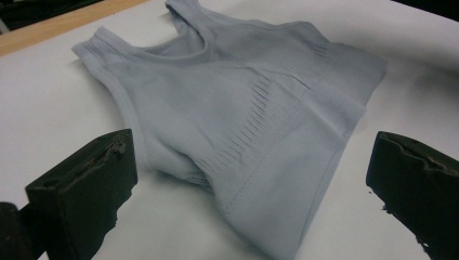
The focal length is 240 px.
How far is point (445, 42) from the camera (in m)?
0.371
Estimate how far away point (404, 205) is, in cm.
7.3
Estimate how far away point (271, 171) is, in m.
0.195
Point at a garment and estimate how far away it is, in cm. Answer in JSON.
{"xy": [241, 98], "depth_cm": 21.8}
